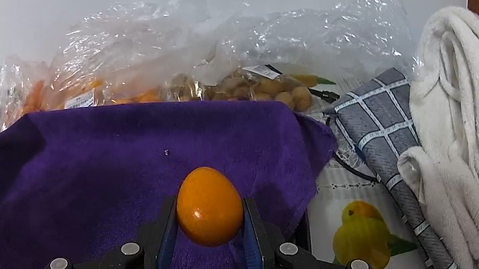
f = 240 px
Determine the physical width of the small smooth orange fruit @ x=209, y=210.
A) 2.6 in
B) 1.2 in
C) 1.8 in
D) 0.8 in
B) 1.2 in
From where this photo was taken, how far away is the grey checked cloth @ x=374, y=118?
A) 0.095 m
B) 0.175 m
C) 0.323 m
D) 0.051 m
B) 0.175 m
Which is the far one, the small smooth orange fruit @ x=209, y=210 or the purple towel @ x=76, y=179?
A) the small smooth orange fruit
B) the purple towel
B) the purple towel
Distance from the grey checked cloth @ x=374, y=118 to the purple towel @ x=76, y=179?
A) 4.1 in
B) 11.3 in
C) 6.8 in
B) 11.3 in
